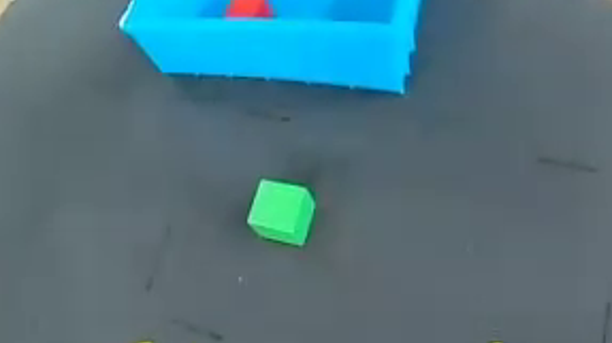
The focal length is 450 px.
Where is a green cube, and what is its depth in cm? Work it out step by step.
Pixel: (284, 207)
Edges: (251, 204), (309, 219)
Span in the image = √((309 - 251)² + (219 - 204)²) = 60 px
Real span ≈ 3.6 cm
Depth = focal length · real span / span in the image = 450 · 3.6 / 60 = 27.0 cm
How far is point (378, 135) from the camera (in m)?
0.307
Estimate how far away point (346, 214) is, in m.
0.288
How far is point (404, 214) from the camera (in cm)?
28.1
